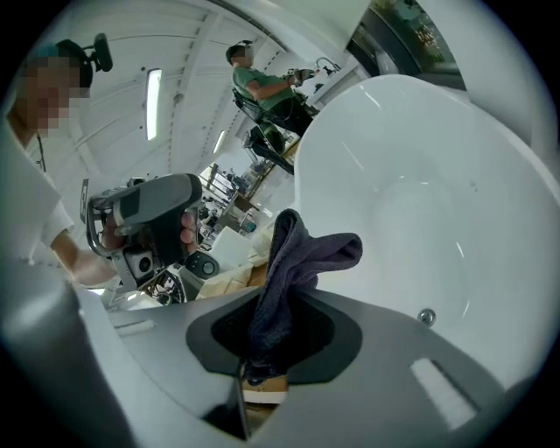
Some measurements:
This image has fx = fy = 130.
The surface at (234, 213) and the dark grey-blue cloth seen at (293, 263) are 340.3 cm apart.
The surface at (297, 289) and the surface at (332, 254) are 4.1 cm apart.
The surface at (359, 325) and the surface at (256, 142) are 305.1 cm apart.
